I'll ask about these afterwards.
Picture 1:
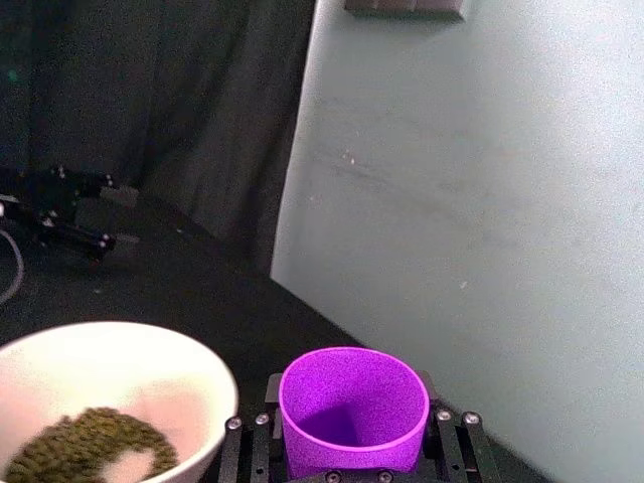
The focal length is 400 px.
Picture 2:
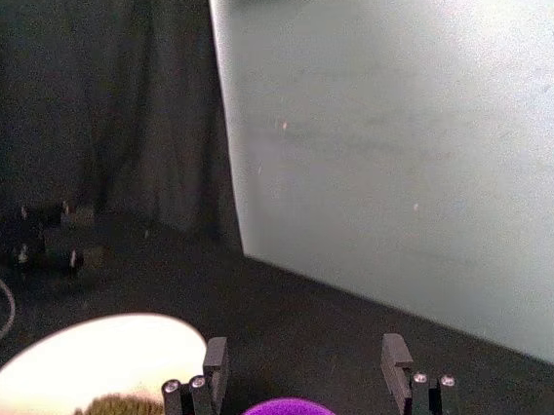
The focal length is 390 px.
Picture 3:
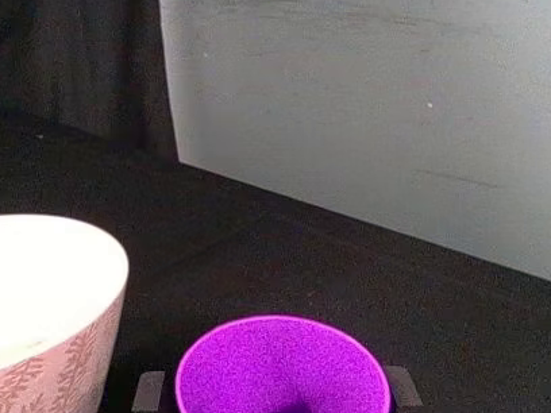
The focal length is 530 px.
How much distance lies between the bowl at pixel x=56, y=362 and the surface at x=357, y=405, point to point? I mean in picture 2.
About 24.0 centimetres, straight-line.

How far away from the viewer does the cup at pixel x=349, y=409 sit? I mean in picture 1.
Estimated at 16.4 centimetres.

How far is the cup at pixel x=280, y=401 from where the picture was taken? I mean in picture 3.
I'd estimate 16.7 centimetres.

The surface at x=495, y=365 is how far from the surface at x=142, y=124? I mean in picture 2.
Roughly 83.2 centimetres.

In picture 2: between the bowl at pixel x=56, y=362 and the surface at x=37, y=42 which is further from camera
Probably the surface at x=37, y=42.

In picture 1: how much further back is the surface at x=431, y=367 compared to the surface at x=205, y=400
The surface at x=431, y=367 sits 49.8 centimetres further back.

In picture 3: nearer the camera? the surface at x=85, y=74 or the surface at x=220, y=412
That's the surface at x=220, y=412.

